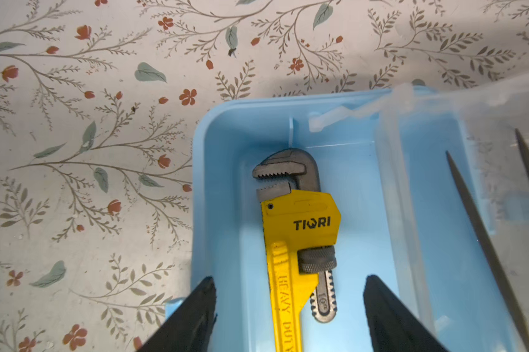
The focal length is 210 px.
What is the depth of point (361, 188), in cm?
18.5
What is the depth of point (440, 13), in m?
0.221
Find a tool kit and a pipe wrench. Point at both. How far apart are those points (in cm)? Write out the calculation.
Tool kit: at (392, 274), depth ~ 17.3 cm
Pipe wrench: at (300, 213), depth ~ 16.1 cm
Offset in the image plane ~ 9.0 cm
Depth offset = 17.3 - 16.1 = 1.2 cm
Distance = sqrt(offset in the image plane**2 + depth offset**2) = sqrt(9.0**2 + 1.2**2) = 9.1 cm
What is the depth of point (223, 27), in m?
0.214
